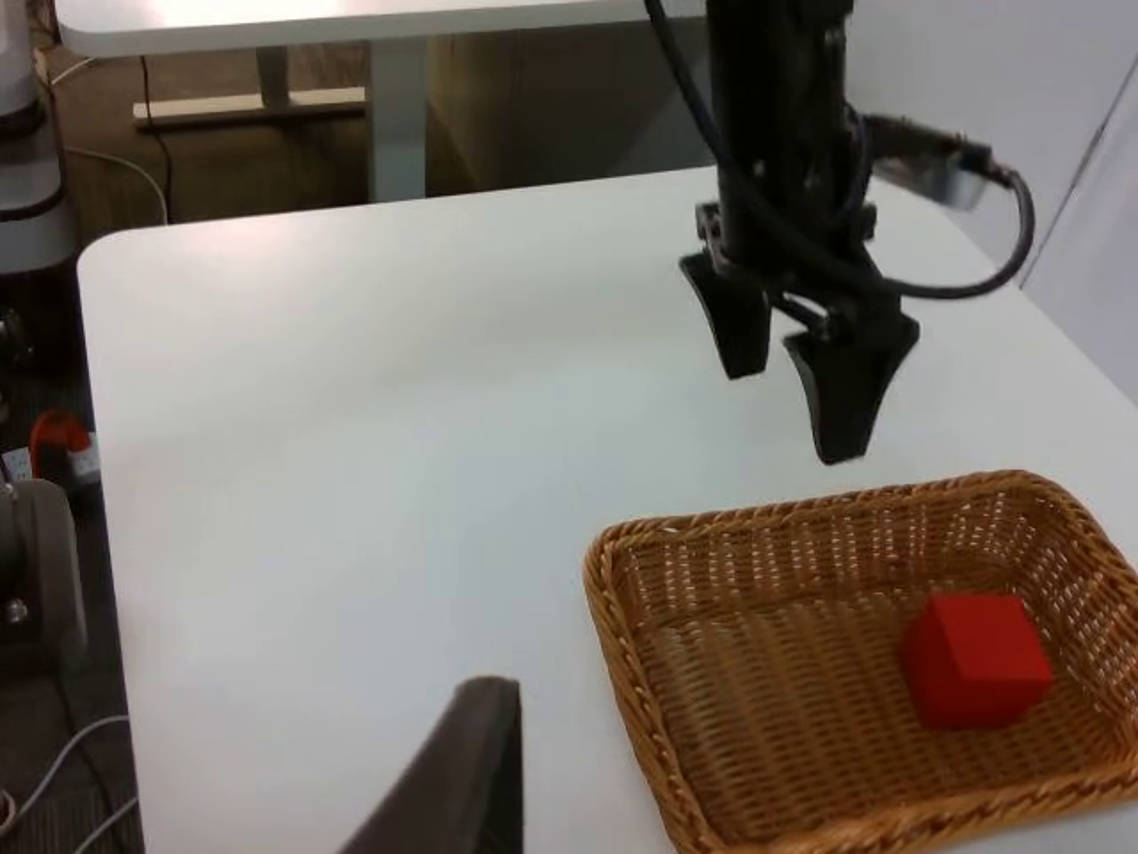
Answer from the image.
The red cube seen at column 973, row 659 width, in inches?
2.8in.

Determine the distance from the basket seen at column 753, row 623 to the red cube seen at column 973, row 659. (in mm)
117mm.

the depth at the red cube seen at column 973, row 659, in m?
0.535m.

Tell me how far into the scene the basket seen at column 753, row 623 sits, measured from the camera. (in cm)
60.1cm.

